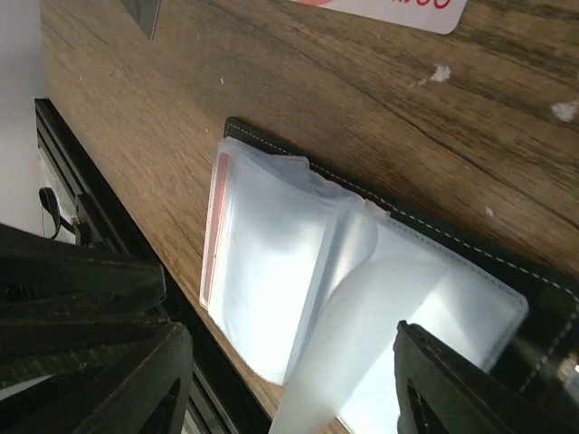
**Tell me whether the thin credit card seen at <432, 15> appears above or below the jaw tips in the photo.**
Above.

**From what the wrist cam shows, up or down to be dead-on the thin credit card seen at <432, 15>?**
Up.

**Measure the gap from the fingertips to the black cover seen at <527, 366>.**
Around 66 millimeters.

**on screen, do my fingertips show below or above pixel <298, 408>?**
Above.

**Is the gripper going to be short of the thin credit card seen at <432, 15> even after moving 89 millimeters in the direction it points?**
No.

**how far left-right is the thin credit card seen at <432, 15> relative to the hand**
40 millimeters to the right.

